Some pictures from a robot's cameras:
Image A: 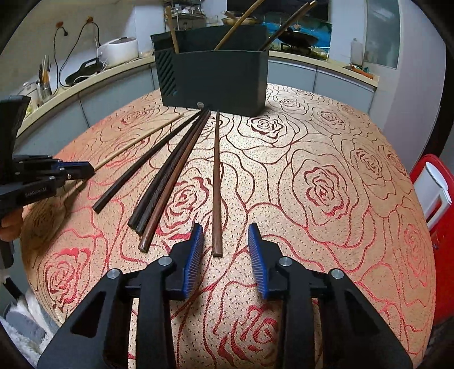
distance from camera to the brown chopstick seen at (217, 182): 16.6 cm.
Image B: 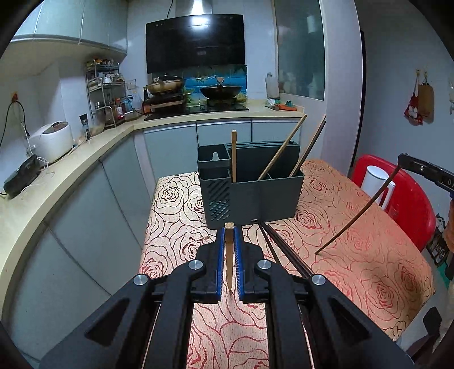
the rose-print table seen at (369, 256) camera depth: 26.4 cm.
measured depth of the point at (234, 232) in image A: 13.1 cm.
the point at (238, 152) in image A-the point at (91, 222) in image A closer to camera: The point at (91, 222) in image A.
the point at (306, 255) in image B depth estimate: 29.9 cm.
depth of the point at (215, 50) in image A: 21.0 cm.
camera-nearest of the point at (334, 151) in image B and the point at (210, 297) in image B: The point at (210, 297) in image B.
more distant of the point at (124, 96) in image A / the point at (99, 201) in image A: The point at (124, 96) in image A.
